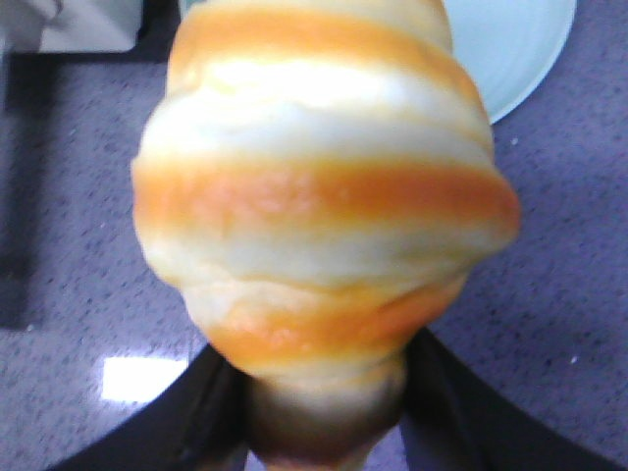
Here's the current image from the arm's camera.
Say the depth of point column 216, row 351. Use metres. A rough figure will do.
Around 0.10 metres.
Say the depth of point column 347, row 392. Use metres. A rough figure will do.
Around 0.09 metres.
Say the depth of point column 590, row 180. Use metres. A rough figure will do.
Around 0.24 metres.
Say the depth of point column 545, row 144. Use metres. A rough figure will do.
Around 0.25 metres.
